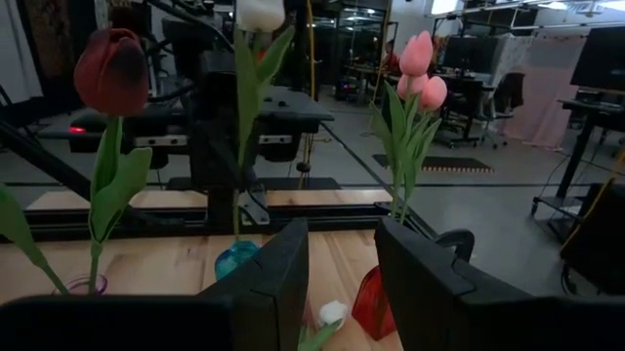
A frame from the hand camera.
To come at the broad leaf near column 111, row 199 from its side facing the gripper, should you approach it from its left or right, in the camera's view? right
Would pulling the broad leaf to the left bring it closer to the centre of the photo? no
